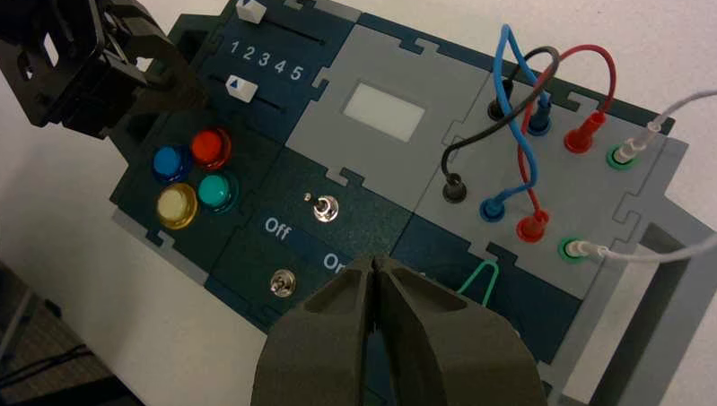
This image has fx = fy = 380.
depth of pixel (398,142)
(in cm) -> Looks like 23.9 cm.
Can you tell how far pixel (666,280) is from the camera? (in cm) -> It's roughly 20.1 cm from the lens.
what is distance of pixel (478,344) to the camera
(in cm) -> It's about 7.6 cm away.
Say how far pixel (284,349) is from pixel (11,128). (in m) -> Straight line: 0.573 m.
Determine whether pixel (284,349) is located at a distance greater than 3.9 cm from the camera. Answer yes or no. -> Yes
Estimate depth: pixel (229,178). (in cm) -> 26.1 cm or so.
